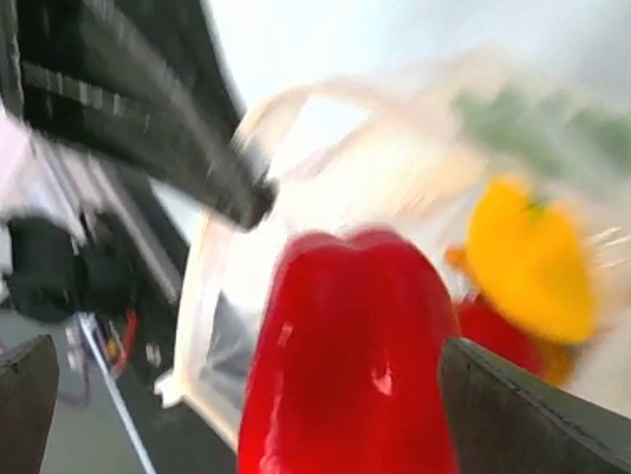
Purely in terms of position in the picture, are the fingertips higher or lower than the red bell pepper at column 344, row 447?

higher

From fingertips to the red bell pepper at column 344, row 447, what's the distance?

~58 mm

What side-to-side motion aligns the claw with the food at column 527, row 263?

131 mm to the right

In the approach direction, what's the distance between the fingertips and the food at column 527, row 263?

~114 mm

